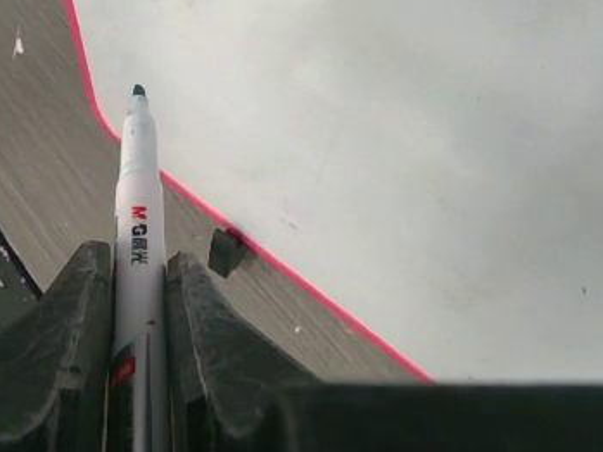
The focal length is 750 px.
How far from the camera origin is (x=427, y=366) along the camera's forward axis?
0.371 metres

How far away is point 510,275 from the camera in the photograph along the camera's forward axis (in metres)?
0.286

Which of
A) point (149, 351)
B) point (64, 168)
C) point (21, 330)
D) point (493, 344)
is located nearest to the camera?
point (21, 330)

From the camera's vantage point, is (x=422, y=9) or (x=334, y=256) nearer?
(x=422, y=9)

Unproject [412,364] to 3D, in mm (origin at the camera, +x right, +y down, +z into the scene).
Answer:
(50, 66, 380)

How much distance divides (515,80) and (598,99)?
2.2 centimetres

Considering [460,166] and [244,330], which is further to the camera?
[460,166]

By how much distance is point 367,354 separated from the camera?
41.4cm

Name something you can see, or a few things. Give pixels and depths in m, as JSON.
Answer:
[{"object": "green-tipped marker", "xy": [139, 204], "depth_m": 0.146}]

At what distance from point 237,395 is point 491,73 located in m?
0.172

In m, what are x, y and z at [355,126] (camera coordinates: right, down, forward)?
(0.018, -0.037, 0.280)

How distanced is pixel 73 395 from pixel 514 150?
0.633 feet

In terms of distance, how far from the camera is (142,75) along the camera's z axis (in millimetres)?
352

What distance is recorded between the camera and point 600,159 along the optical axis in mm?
228

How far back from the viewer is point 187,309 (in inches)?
4.21

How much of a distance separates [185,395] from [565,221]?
0.192 meters

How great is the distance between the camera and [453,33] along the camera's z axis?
0.224m

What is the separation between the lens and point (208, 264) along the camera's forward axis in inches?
17.45
